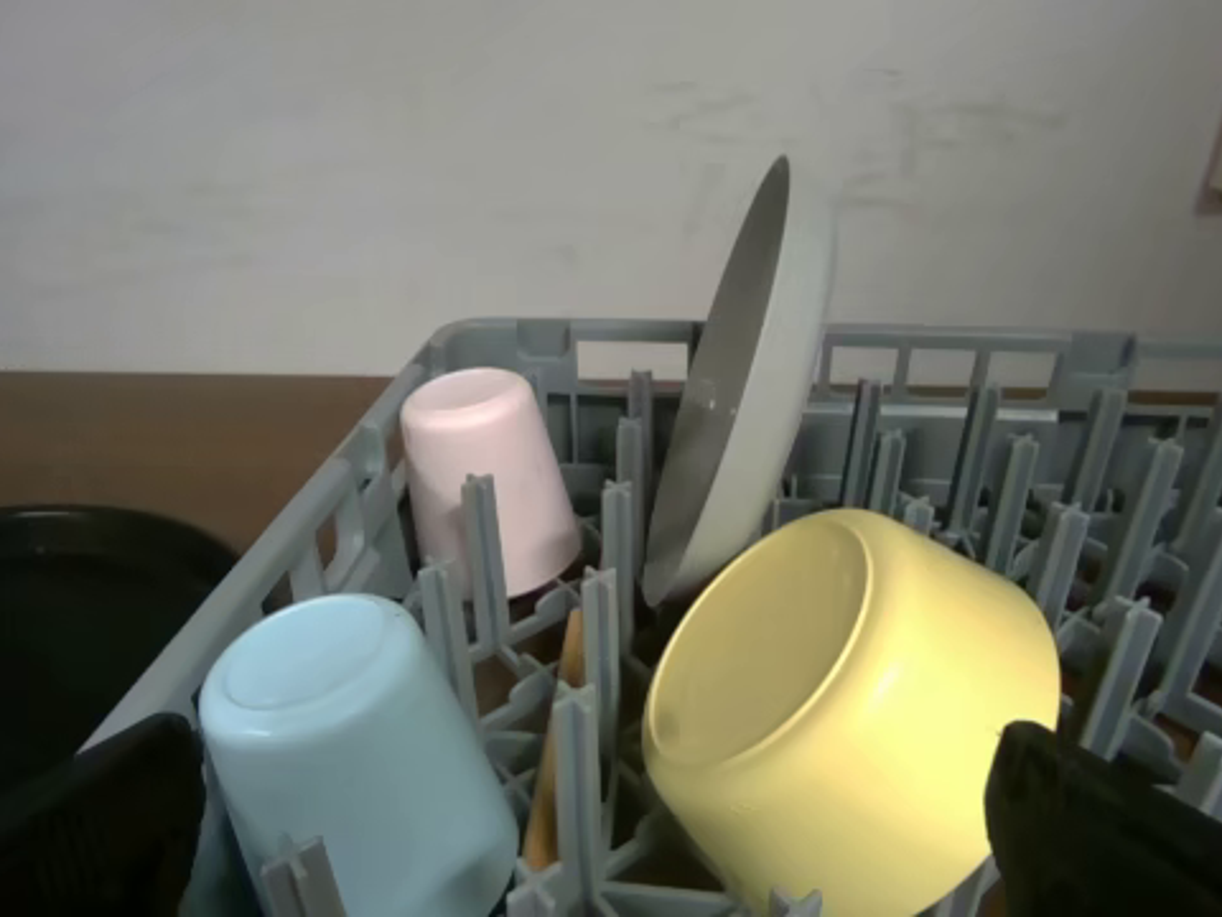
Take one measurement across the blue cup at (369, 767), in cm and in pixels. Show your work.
Actual size ≈ 6.2 cm
Edges: (234, 817), (475, 728)
Apparent size = √((475 - 234)² + (817 - 728)²) = 257 px
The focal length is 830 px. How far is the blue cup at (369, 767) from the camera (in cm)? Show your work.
Distance = focal length · actual size / apparent size = 830 · 6.2 / 257 = 20.0 cm
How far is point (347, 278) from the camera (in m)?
0.627
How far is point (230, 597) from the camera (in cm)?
24.3
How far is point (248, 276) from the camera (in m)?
0.635
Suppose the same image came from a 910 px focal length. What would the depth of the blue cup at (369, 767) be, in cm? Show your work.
Distance = focal length · actual size / apparent size = 910 · 6.2 / 257 = 22.0 cm
